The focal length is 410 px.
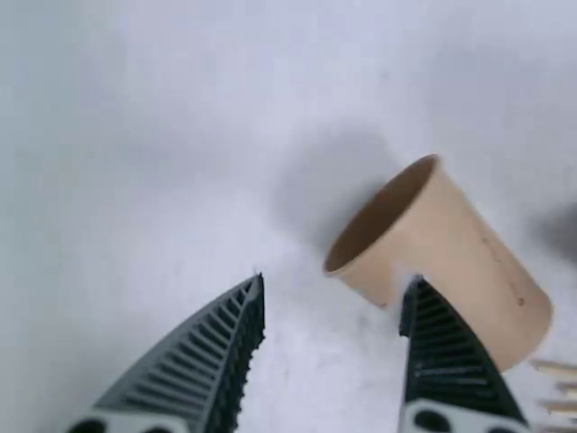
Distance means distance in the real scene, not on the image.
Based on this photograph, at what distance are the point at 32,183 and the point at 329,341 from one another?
20.6 cm

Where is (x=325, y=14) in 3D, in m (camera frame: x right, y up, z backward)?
(0.021, 0.112, -0.227)

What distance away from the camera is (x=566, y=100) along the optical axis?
0.708 feet

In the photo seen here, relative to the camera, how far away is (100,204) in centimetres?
24.9

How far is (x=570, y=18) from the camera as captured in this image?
0.700ft

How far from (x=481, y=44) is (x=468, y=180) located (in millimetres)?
73

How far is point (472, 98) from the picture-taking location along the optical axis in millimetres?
221

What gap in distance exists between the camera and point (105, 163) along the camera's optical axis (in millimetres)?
247

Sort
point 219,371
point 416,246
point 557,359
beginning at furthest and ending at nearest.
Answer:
1. point 557,359
2. point 416,246
3. point 219,371

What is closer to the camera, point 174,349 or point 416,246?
point 174,349

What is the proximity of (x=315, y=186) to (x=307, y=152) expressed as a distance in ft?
0.06

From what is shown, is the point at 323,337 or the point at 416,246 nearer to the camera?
the point at 416,246

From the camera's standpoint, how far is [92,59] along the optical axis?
0.24 meters

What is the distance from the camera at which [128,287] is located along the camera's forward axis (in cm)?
24.8

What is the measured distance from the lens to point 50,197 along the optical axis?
0.25m

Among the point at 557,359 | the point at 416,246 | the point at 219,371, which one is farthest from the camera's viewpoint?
the point at 557,359

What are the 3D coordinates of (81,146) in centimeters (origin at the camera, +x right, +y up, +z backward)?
(-12.5, 4.2, -24.9)

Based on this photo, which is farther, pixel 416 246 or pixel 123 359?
pixel 123 359

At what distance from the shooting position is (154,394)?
0.09 m

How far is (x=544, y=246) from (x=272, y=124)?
164mm

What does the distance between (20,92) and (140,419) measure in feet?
0.81

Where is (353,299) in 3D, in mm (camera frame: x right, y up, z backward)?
(38, -48, -234)
